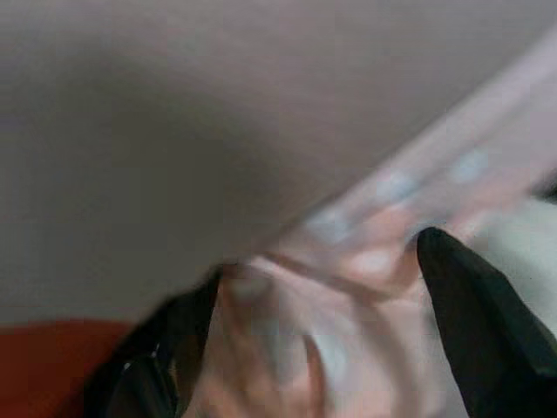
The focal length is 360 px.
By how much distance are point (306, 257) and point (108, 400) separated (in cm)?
6.5

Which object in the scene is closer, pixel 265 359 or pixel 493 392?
pixel 493 392

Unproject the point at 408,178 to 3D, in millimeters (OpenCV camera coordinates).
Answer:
(38, -9, 104)

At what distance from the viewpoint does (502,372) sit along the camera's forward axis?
2.56 inches

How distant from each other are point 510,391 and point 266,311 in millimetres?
61

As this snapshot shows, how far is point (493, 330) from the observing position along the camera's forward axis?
0.222 ft

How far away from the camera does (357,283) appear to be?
4.36 inches

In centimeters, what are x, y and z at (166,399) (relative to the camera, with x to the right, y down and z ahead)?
(-2.4, 4.0, 7.5)

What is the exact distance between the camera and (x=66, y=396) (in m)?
0.065

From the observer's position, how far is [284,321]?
0.343 feet

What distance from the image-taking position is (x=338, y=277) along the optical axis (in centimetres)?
11.0

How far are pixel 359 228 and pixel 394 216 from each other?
11 mm

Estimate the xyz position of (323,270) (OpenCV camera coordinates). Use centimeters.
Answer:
(1.4, 1.9, 11.0)

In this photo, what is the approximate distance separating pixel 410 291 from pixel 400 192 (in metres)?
0.032

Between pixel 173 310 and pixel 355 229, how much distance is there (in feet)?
0.191

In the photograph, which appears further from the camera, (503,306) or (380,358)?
(380,358)

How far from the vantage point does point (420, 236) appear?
100mm

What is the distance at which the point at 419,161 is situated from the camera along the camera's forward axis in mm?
103

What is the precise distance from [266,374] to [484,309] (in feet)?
0.203

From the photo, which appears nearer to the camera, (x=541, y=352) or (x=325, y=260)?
(x=541, y=352)

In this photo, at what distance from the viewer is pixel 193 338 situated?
0.088 meters
